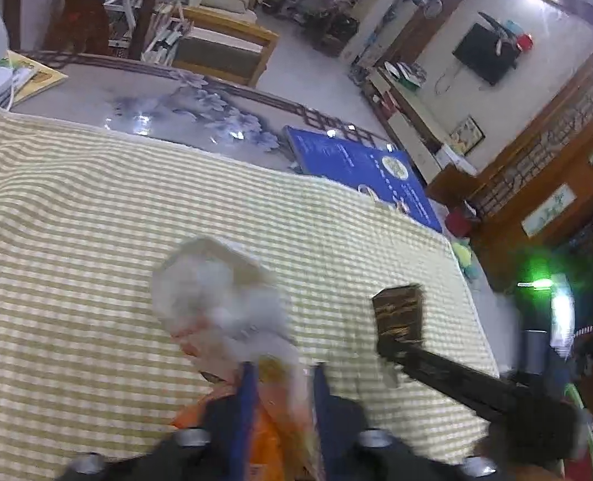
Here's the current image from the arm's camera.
Operator: nearer the camera? the point at (480, 122) or the point at (288, 428)
Robot: The point at (288, 428)
Operator: I want to know how far the point at (354, 115) is from the camera. [centimetres]
Robot: 298.1 centimetres
Operator: From this vantage point, how far off is the point at (140, 115) (centimetres)?
Robot: 38.2 centimetres
Operator: How far into the scene is the point at (510, 348), counting from the camera (centimetres)?
Robot: 185.2 centimetres
Operator: please estimate depth for the point at (552, 356)
[centimetres]
Robot: 12.8 centimetres
Operator: I'd like the distance from the camera to the point at (530, 464). [centimetres]
Robot: 12.3 centimetres
